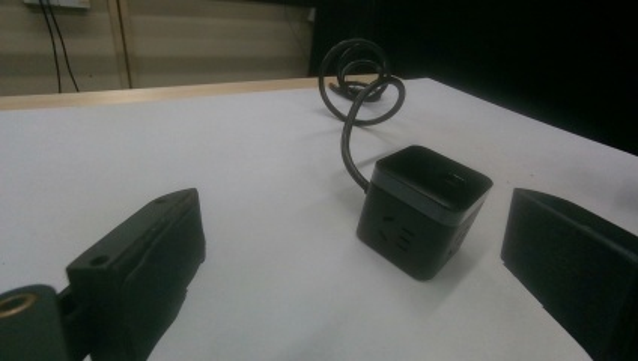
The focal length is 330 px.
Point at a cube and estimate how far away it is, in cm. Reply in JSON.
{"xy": [422, 208], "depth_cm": 18.2}
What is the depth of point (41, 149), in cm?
24.9
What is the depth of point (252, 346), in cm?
15.1
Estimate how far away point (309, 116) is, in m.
0.395
